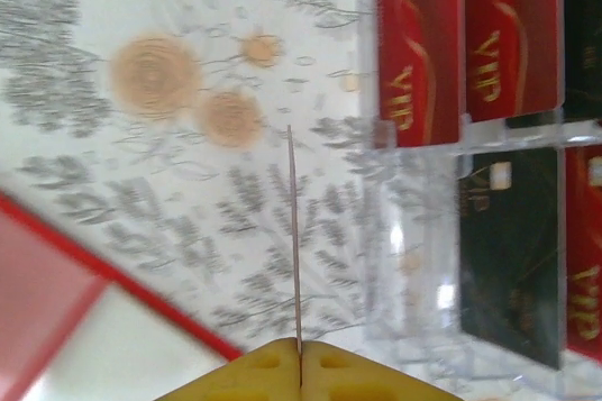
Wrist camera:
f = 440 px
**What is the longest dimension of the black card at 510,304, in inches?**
I make the black card at 510,304 about 3 inches.

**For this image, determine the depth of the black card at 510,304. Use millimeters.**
About 184 millimeters from the camera.

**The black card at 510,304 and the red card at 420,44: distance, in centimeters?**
~12 centimeters

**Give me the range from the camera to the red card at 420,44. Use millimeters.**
Roughly 196 millimeters.

